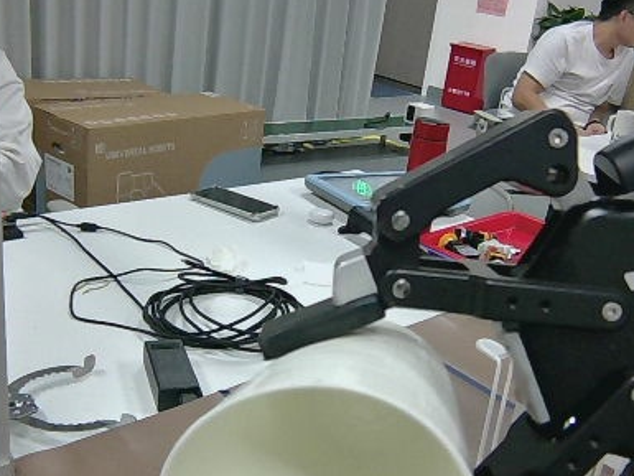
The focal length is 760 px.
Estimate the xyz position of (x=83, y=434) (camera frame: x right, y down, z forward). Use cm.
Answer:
(-23.4, 19.6, 76.4)

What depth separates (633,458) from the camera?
22.3 cm

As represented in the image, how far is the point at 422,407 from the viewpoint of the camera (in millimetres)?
184

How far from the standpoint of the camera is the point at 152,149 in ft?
9.929

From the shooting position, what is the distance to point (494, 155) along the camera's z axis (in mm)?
211

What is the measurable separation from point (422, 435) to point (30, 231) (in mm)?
1148

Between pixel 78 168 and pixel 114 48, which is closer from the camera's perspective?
pixel 78 168

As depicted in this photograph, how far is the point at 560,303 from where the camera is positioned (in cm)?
21.0

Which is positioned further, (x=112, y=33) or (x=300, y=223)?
(x=112, y=33)

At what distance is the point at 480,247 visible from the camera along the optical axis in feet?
4.210

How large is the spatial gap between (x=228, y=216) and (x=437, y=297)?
119.9 centimetres

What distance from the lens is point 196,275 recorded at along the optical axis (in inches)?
44.90

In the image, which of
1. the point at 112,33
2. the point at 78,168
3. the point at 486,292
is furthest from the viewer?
the point at 112,33

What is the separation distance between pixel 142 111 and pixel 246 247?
2.029 m

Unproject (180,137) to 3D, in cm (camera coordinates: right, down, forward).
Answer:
(-55.9, -41.1, 312.7)

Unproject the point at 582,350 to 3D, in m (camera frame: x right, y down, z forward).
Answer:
(0.076, 0.032, 0.217)

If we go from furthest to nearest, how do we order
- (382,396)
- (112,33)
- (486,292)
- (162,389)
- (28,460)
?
(112,33) > (162,389) > (28,460) > (486,292) > (382,396)

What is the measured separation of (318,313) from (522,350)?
6.0 cm

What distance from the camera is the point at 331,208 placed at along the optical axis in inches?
59.65

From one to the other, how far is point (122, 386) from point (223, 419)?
2.314 ft

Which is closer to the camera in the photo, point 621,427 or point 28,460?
point 621,427

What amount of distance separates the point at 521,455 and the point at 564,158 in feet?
0.291

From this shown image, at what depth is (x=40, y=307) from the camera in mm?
999
